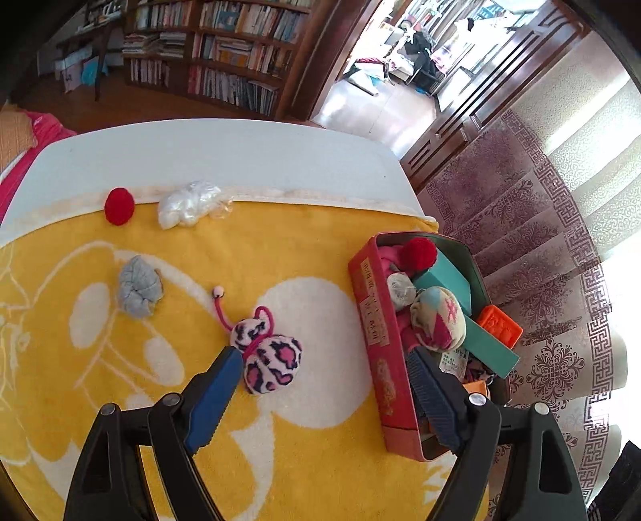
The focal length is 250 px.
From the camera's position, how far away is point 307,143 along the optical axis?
37.6 centimetres

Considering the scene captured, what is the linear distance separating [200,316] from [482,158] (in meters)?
0.824

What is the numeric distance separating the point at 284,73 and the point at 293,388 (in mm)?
1516

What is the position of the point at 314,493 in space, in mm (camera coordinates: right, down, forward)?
(-10, 206, 175)

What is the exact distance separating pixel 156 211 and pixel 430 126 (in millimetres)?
1595

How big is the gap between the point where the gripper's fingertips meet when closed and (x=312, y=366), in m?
0.113

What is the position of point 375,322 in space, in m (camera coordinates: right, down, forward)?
(0.051, 0.041, 0.243)

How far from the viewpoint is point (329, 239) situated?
0.299m

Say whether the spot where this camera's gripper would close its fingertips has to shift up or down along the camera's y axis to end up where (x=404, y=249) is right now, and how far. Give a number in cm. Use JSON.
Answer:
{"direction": "up", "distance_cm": 7.2}

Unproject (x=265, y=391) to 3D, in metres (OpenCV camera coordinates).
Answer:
(-0.050, 0.091, 0.188)

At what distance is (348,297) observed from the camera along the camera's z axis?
277 mm

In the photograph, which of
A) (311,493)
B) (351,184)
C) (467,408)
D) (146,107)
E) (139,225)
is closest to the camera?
(467,408)

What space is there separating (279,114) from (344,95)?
1.156m

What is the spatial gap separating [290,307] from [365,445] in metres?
0.167

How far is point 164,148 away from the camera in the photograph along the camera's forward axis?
275 mm

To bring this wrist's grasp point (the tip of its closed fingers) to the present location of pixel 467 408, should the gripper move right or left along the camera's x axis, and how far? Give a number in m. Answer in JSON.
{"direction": "right", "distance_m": 0.049}

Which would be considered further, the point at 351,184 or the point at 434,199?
the point at 434,199

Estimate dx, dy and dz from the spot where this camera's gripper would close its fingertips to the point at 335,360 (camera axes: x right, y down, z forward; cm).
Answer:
(1.1, 4.5, 11.2)

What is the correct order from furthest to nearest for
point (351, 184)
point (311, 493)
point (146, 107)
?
point (146, 107)
point (351, 184)
point (311, 493)

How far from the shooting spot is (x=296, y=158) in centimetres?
34.9

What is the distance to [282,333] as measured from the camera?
23.5 centimetres

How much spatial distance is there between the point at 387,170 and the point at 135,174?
0.425 m

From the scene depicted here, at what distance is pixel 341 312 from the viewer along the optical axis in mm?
267

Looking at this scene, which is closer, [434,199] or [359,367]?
[359,367]

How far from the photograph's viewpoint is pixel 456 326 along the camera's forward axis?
202 millimetres

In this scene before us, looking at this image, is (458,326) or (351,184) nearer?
(458,326)

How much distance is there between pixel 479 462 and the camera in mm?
42
